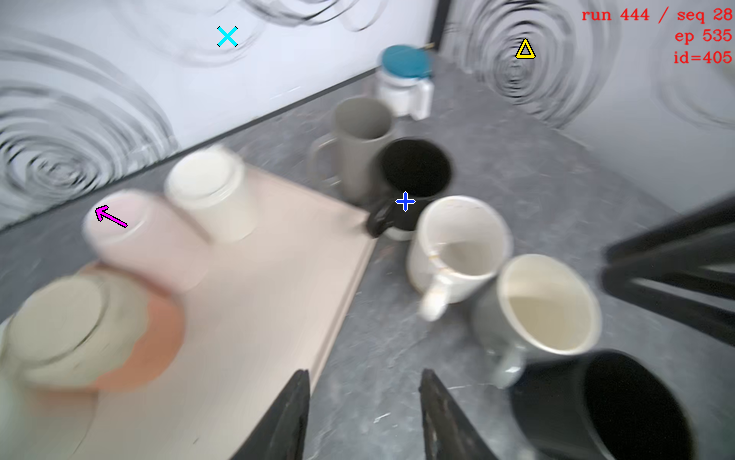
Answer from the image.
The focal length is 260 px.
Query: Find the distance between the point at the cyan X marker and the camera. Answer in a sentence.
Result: The z-distance from the camera to the point at the cyan X marker is 0.394 metres.
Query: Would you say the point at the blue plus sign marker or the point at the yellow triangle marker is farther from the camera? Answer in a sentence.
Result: Of the point at the blue plus sign marker and the point at the yellow triangle marker, the more remote from the camera is the point at the yellow triangle marker.
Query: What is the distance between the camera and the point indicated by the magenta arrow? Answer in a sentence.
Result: From the lens, the point indicated by the magenta arrow is about 0.238 metres away.
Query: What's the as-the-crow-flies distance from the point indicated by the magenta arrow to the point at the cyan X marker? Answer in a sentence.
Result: The actual distance between the point indicated by the magenta arrow and the point at the cyan X marker is close to 0.307 metres.
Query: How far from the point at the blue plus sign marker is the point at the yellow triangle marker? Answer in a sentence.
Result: distance from the point at the yellow triangle marker to the point at the blue plus sign marker is roughly 0.486 metres
